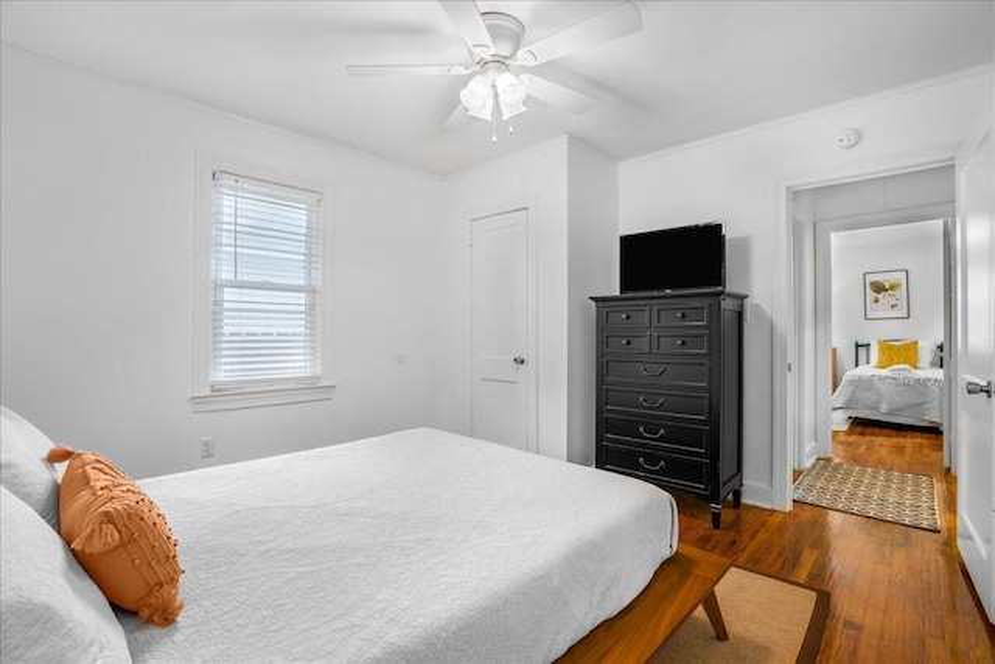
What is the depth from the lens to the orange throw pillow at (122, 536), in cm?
93.0
